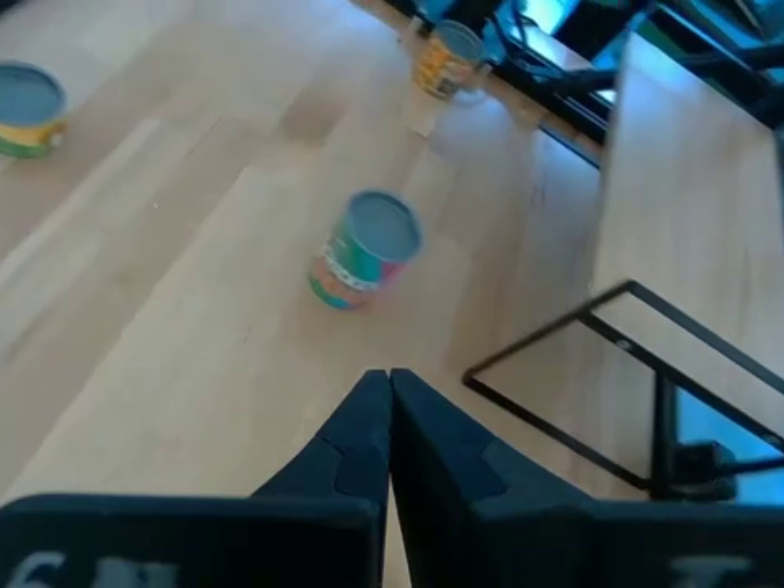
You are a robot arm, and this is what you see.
**Project the fingertip-to-can at 374,242 vector onto the approach axis: how long is it?
[1] 29 centimetres [2] 6 centimetres [3] 62 centimetres [4] 13 centimetres**
[1] 29 centimetres

